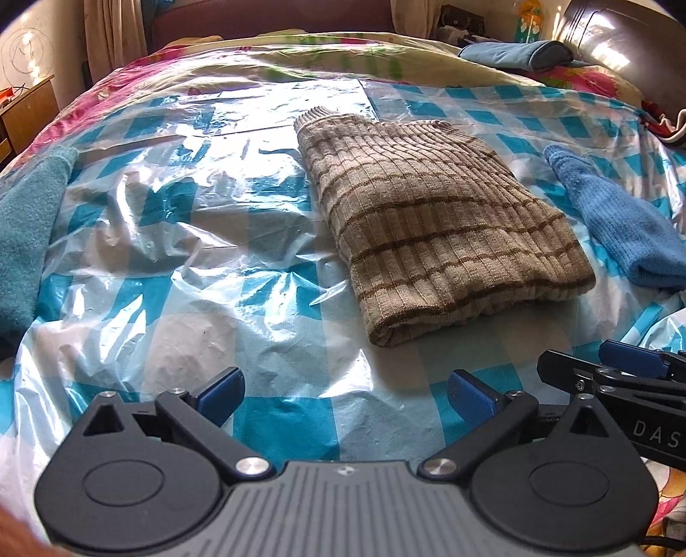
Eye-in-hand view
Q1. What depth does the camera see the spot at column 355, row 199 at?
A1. 20.5 cm

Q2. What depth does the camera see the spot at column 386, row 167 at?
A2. 21.7 cm

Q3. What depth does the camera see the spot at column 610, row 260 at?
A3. 23.6 cm

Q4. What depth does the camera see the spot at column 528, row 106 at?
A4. 45.5 cm

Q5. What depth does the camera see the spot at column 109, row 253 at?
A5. 21.8 cm

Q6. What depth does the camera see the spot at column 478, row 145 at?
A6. 27.7 cm

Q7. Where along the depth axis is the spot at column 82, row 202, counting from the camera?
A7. 25.2 cm

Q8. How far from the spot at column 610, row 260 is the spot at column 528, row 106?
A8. 40.6 cm

